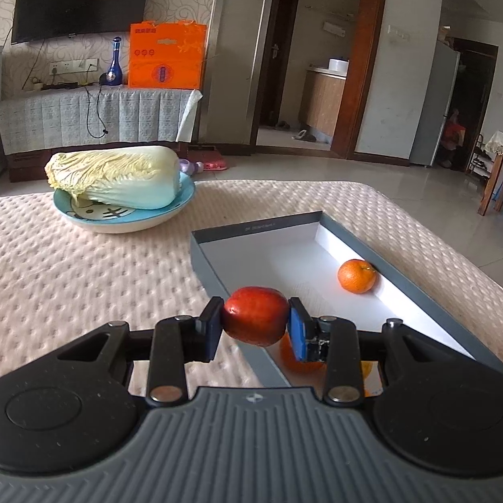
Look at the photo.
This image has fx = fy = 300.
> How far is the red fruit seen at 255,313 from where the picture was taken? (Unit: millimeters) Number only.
129
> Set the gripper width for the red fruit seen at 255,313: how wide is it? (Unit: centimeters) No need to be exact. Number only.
3
